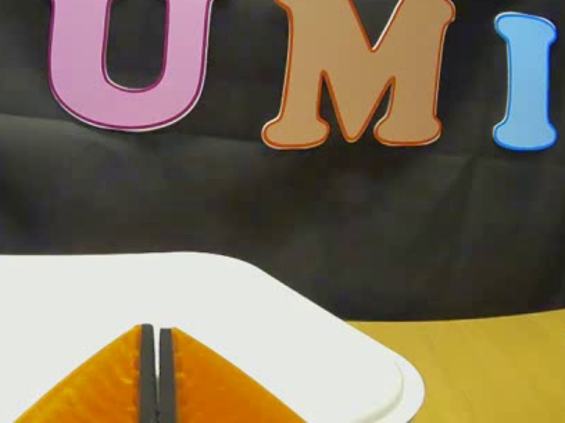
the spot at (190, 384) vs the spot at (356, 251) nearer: The spot at (190, 384)
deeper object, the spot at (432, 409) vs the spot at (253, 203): The spot at (253, 203)
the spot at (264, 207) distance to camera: 696mm
